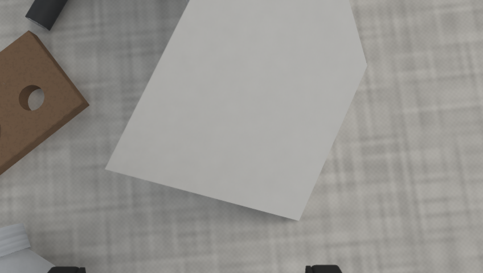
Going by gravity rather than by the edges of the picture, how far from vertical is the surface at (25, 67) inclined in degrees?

around 90°

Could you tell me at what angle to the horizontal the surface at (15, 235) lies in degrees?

around 80°

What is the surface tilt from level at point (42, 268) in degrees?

around 87°

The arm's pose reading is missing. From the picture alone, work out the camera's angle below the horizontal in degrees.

around 83°

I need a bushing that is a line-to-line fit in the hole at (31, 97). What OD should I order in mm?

around 15 millimeters

